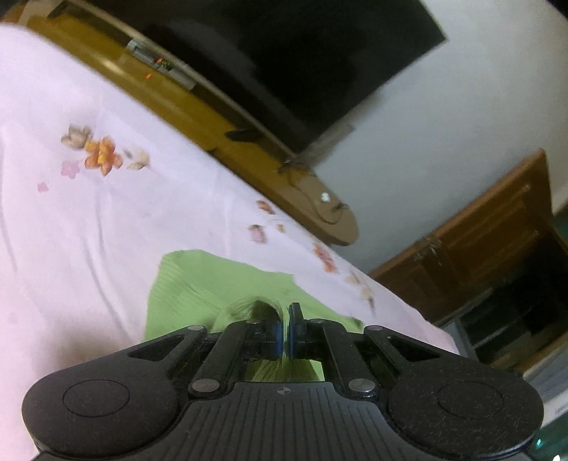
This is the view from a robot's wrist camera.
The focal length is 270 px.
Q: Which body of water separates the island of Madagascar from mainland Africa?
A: The Mozambique Channel separates Madagascar from mainland Africa.
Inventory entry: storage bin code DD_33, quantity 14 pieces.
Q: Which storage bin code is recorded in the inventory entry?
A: DD_33
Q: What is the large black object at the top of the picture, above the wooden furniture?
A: Television
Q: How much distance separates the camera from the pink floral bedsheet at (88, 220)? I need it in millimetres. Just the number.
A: 163
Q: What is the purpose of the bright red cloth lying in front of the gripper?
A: The cloth is light green, not red.
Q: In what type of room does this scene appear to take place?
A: A bedroom
